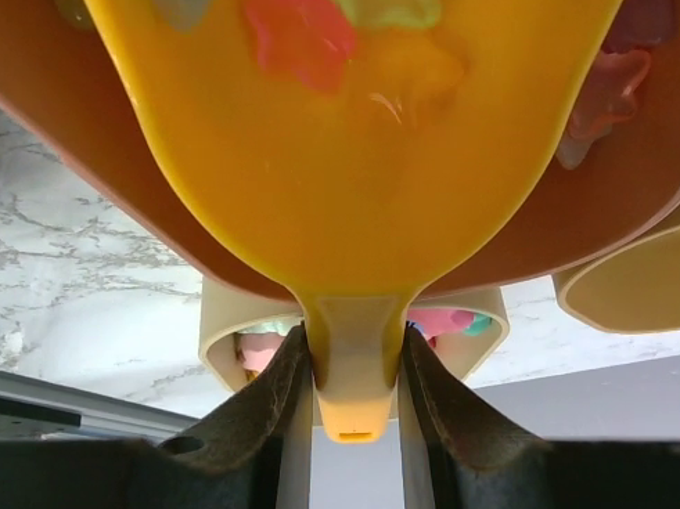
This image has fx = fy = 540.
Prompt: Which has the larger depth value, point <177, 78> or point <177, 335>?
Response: That's point <177, 335>.

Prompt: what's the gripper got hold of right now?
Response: the handle of a yellow-orange scoop

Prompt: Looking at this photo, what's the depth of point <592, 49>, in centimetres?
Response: Roughly 7.1 cm from the viewpoint.

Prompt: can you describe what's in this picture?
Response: a dark two-fingered gripper holds a yellow-orange scoop over a reddish-brown bowl of colorful translucent pieces, with beige containers on a white marbled surface.

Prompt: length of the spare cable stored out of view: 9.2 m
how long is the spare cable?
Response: 9.2 m

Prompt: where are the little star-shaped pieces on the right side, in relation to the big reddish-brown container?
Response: the star-shaped pieces on the right are inside the big reddish-brown container.

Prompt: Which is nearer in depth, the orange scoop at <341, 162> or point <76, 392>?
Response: The orange scoop at <341, 162> sits closer.

